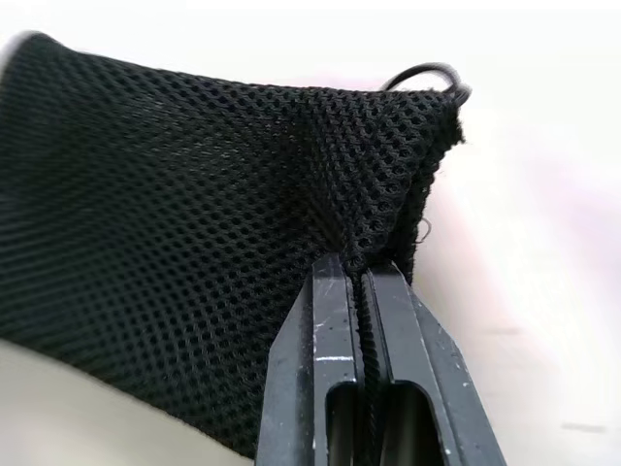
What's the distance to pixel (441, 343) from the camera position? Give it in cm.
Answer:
6.3 cm
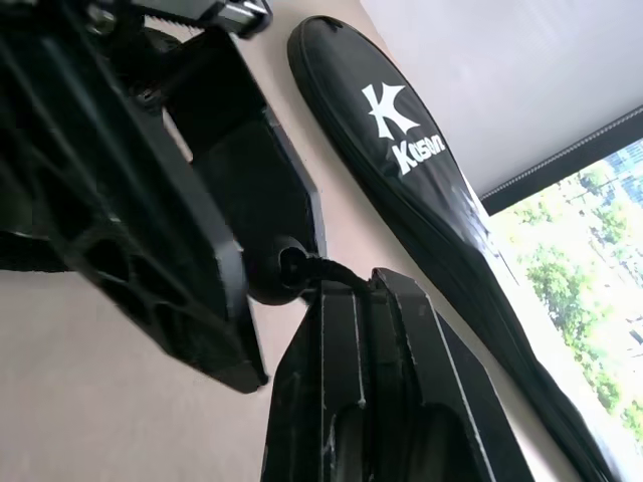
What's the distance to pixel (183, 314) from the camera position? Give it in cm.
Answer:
7.3 cm
